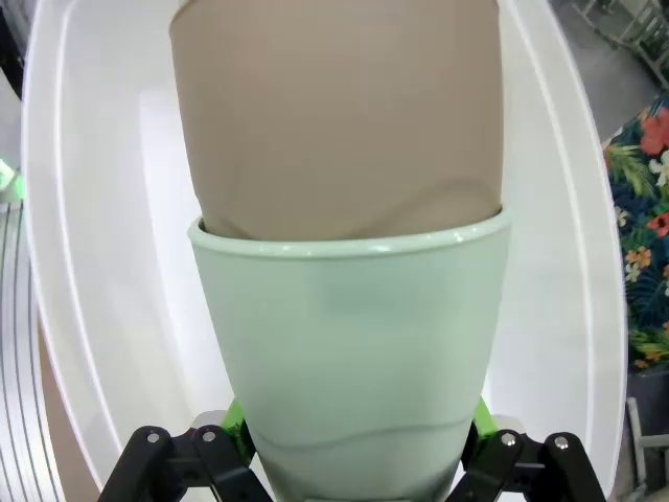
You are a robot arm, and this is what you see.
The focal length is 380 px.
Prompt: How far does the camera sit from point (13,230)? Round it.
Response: 44 cm.

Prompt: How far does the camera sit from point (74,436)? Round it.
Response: 26 cm.

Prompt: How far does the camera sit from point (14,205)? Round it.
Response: 46 cm.

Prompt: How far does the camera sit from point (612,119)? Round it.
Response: 209 cm.

